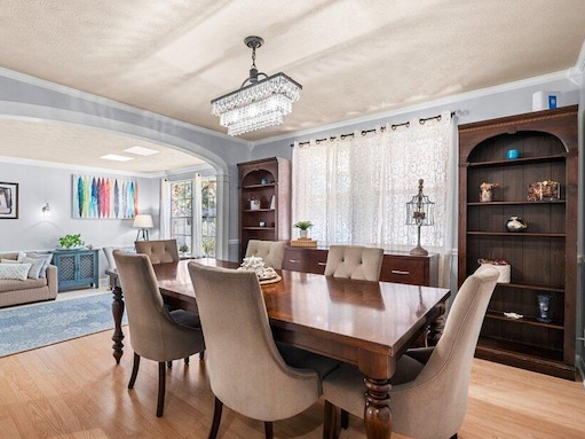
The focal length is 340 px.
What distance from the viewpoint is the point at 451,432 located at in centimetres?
149

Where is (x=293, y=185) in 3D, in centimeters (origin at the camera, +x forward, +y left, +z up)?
(476, 0, 47)

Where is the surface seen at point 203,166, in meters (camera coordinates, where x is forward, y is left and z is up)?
(6.98, 1.89, 1.09)

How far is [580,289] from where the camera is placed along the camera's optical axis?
2962 mm

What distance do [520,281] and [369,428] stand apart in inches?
106

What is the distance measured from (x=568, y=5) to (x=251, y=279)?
99.0 inches

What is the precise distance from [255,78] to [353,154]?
2.20 m

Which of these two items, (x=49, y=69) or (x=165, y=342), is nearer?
(x=165, y=342)

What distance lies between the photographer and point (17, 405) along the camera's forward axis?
2.11m

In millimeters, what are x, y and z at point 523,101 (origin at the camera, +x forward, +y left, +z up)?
(3369, -2148, 1098)

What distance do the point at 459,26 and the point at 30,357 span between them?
14.3 feet

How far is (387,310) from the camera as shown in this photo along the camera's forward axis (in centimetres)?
178

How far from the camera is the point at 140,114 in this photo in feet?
12.6

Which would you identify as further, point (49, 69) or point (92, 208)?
point (92, 208)

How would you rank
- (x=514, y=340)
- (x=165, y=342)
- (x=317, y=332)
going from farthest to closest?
1. (x=514, y=340)
2. (x=165, y=342)
3. (x=317, y=332)

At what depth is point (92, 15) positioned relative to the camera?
6.87 feet

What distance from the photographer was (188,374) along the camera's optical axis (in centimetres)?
270

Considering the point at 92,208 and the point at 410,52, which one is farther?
the point at 92,208

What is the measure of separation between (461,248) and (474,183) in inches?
27.1

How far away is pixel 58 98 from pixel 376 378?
3587 mm

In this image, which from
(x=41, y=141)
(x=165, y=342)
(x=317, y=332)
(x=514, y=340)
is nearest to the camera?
(x=317, y=332)

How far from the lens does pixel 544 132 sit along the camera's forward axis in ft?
10.1

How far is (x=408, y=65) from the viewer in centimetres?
294
